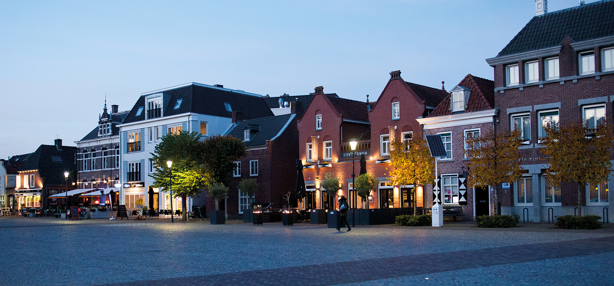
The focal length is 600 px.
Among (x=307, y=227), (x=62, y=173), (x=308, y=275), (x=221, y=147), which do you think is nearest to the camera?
(x=308, y=275)

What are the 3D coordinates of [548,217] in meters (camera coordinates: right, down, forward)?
(12.35, 3.82, 31.28)

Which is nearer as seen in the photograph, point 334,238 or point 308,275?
point 308,275

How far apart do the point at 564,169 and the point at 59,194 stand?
46.4m

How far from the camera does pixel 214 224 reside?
34837 mm

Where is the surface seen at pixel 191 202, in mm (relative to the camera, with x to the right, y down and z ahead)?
(-10704, 5519, 55941)

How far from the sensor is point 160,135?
5967 centimetres

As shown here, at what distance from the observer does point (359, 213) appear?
31.4 m

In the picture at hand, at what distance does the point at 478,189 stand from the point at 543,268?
2394 cm

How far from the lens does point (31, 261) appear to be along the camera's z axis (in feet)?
48.7

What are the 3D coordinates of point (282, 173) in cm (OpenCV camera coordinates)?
(-201, 253, 4986)

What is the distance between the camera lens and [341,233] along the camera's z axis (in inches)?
949

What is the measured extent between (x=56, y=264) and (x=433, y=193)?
20.8 metres

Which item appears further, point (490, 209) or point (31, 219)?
point (31, 219)

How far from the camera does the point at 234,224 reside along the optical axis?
3524 cm

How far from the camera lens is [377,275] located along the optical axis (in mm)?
11357

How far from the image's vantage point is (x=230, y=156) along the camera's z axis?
45.9m

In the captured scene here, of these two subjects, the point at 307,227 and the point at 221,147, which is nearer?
the point at 307,227

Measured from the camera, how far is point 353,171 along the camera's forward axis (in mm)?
29112

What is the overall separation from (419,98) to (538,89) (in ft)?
29.3

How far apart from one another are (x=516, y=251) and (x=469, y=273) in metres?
4.52

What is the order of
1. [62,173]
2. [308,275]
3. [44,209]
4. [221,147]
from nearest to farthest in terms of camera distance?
[308,275]
[221,147]
[44,209]
[62,173]

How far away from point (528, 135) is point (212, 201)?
29223 mm
